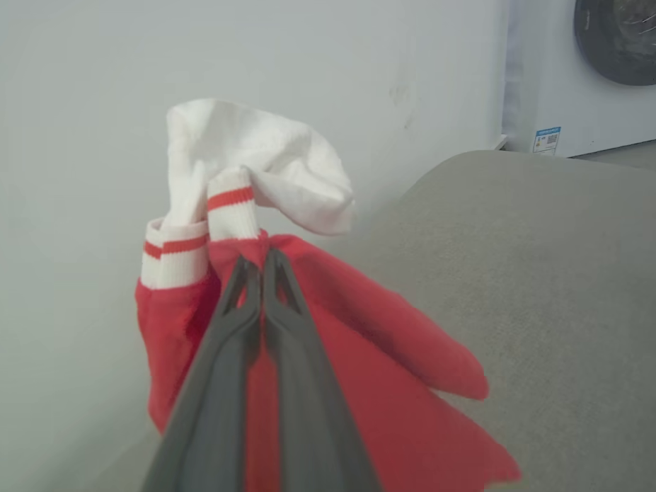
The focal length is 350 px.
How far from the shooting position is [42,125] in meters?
0.342

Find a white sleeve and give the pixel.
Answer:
(251, 161)

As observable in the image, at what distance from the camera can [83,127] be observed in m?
0.372

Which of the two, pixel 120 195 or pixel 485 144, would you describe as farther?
pixel 485 144

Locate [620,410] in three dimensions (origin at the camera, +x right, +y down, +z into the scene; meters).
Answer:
(0.249, 0.140, 0.320)

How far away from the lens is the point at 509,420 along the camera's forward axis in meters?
0.328

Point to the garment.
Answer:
[393,373]

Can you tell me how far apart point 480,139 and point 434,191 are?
0.660 meters

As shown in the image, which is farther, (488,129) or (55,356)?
(488,129)

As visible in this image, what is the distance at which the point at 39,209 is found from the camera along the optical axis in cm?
36.2

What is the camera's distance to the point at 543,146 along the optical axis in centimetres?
117.0

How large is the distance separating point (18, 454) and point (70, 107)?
48.1 centimetres

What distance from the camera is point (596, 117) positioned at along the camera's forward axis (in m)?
1.129

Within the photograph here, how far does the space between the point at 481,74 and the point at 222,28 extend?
33.36 inches

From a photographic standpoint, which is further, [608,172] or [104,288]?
[608,172]

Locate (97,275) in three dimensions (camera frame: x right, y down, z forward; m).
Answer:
(-0.314, 0.041, 0.432)

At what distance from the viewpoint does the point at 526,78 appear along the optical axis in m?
1.090

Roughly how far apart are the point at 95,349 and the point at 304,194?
0.476m

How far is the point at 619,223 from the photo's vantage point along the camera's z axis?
0.490 m
